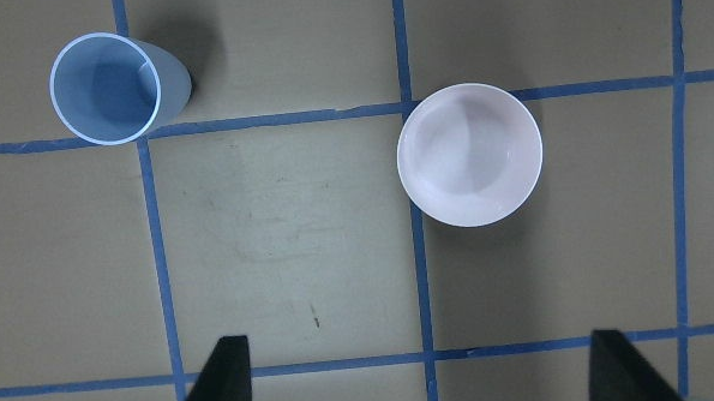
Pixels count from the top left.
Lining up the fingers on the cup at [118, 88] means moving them 9.1 inches left and 2.8 inches up.
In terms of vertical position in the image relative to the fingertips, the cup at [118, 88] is further up.
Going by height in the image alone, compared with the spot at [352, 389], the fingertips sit higher.
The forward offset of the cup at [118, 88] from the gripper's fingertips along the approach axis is 12.6 inches.
